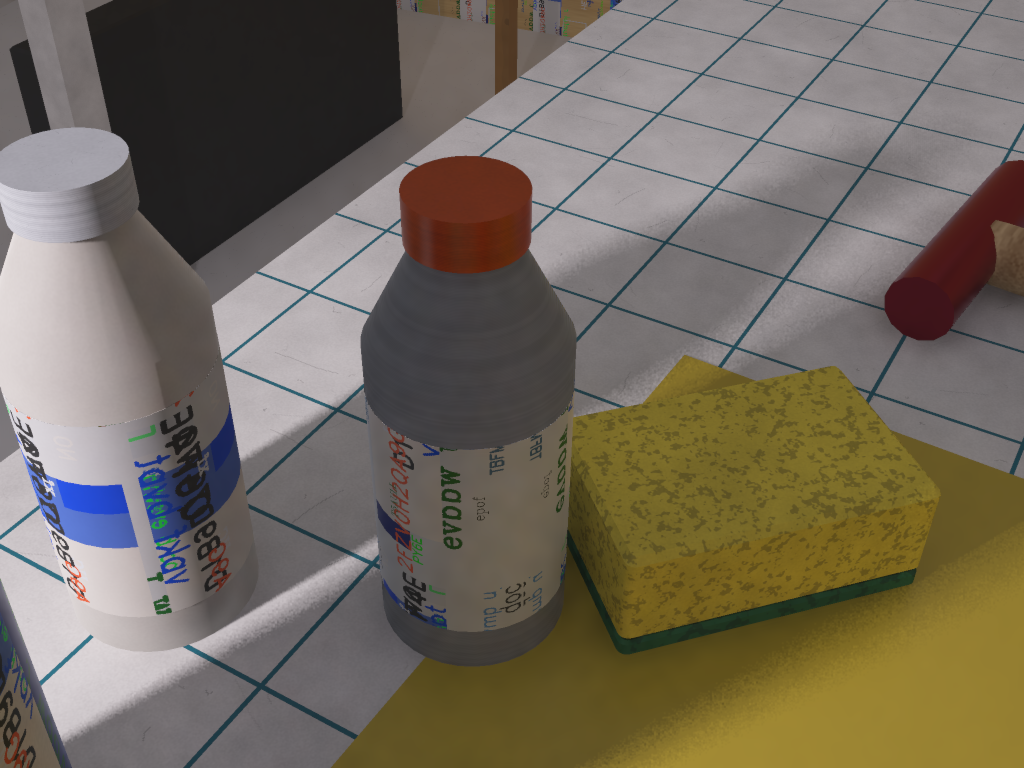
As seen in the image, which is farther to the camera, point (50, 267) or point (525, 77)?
point (525, 77)

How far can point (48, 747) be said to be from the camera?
0.782 feet

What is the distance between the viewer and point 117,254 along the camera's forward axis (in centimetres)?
28.3

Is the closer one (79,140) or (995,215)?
(79,140)

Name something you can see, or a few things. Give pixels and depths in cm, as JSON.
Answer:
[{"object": "bottle", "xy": [119, 399], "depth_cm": 29.0}]

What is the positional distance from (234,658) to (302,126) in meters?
1.992

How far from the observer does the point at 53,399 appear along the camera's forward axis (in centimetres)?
28.8

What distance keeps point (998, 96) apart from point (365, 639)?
452 millimetres

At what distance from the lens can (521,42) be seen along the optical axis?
9.249ft

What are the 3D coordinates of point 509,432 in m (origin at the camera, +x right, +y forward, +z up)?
(-0.001, 0.290, -0.011)

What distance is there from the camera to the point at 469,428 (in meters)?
0.286

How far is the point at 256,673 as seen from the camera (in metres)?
0.340

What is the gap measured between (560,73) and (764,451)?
341 mm

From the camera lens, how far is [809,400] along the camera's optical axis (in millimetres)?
372

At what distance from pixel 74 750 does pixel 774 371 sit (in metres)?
0.264

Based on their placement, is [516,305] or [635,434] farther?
[635,434]

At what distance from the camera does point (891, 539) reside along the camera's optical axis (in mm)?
348

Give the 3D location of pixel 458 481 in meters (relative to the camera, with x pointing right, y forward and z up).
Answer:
(-0.013, 0.297, -0.024)
